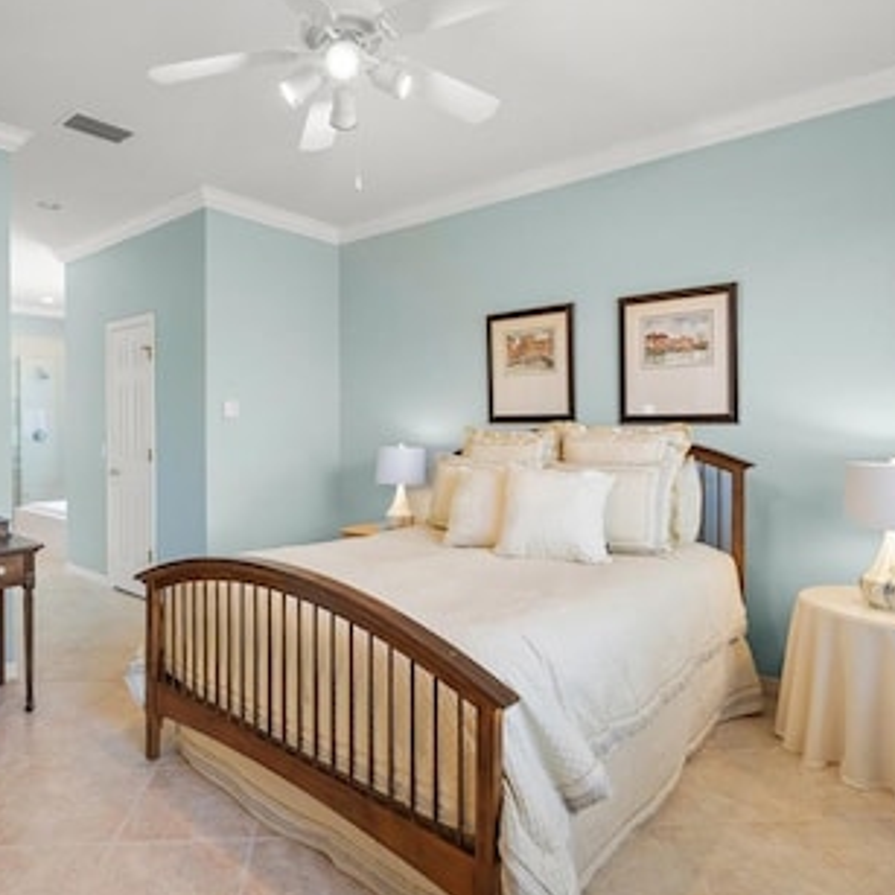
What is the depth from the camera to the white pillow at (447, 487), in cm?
365.2
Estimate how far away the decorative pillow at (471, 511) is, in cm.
321.9
